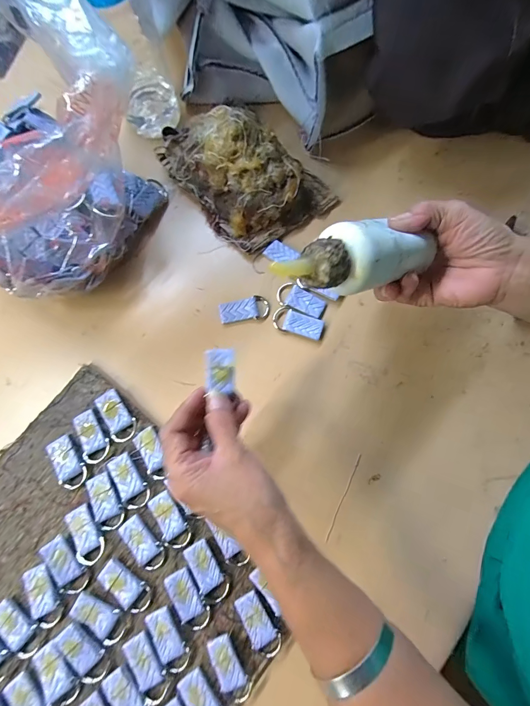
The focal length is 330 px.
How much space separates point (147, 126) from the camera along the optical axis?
364mm

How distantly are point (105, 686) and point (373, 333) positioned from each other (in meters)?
0.375

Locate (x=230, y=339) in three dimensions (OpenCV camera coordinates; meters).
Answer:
(-0.034, -0.013, 0.323)

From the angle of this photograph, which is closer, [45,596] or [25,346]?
[45,596]

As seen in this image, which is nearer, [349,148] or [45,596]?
[45,596]

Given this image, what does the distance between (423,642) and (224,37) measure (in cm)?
54.9

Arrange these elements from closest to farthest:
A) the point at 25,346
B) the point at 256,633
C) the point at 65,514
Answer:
the point at 256,633, the point at 65,514, the point at 25,346

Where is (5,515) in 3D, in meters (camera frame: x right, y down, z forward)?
(-0.231, 0.145, 0.293)

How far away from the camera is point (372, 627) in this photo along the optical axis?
0.201 metres

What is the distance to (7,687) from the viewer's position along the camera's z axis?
26.6 centimetres

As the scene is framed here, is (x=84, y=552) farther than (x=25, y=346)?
No

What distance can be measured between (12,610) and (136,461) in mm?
152

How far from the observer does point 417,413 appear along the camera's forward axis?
0.304 m

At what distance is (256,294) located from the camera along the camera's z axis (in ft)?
1.095

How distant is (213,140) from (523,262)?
27.1cm

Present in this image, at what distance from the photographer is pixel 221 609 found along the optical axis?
0.276 metres

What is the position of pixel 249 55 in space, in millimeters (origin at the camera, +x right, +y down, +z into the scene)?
(-16, -294, 324)

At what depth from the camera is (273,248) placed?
13.35 inches

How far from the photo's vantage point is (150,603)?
276mm

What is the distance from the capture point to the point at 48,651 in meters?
0.269

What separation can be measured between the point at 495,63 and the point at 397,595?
0.418 m

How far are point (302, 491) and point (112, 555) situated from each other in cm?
17.4

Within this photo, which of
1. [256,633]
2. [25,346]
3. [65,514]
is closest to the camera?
[256,633]
